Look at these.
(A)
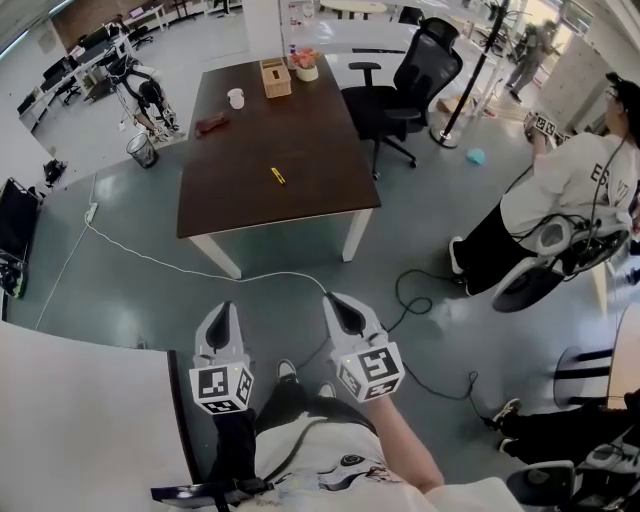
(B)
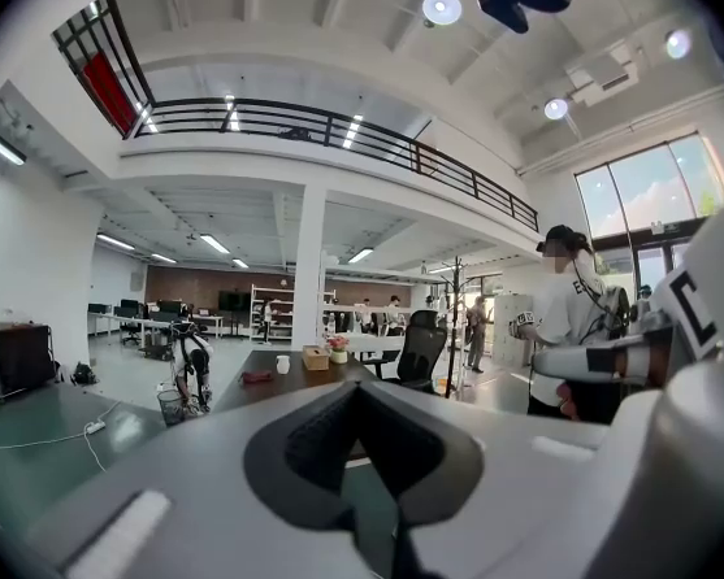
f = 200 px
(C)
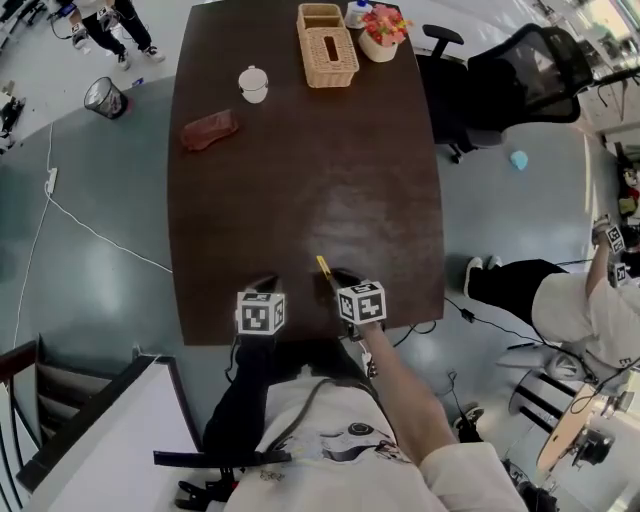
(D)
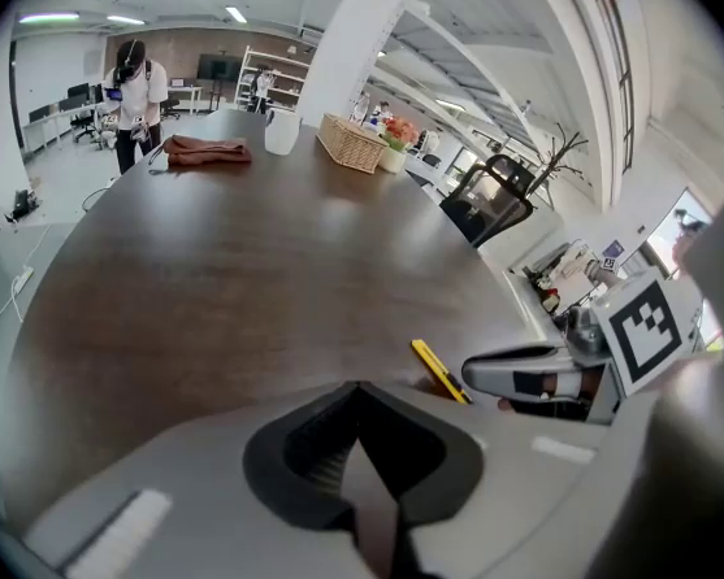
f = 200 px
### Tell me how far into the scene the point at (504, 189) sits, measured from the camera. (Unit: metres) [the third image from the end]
approx. 3.15 meters

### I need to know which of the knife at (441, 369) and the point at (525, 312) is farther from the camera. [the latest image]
the point at (525, 312)

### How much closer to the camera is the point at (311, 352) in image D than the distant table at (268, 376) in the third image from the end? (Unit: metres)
0.73 meters

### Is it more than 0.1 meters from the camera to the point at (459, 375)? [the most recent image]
yes

